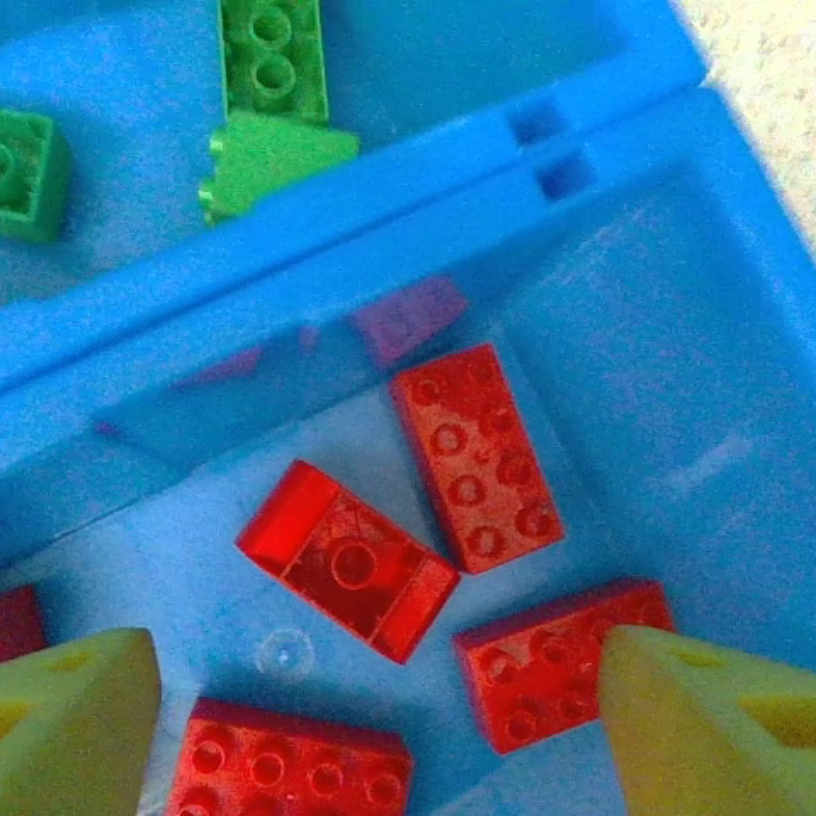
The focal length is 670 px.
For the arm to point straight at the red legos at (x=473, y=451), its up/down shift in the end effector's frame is 2.6 centimeters down.
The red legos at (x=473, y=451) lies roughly 11.3 centimeters from the fingertips.
